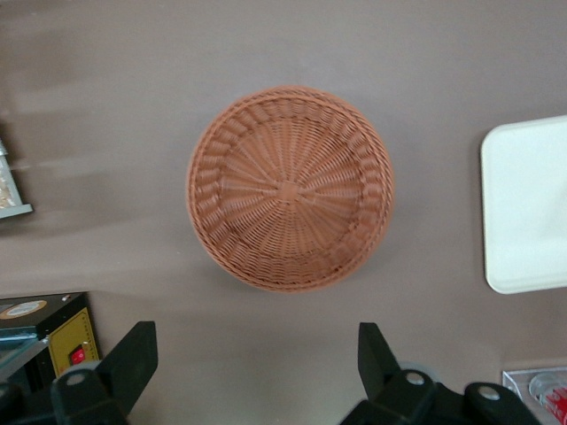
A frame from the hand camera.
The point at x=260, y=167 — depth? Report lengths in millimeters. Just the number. 525
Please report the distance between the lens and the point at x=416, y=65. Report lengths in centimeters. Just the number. 49.9
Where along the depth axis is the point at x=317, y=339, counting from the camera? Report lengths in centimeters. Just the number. 59.2
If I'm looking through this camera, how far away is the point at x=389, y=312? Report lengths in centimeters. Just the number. 57.8
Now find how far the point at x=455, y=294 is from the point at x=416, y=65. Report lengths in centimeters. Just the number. 36.9
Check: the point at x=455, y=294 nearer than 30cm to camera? no
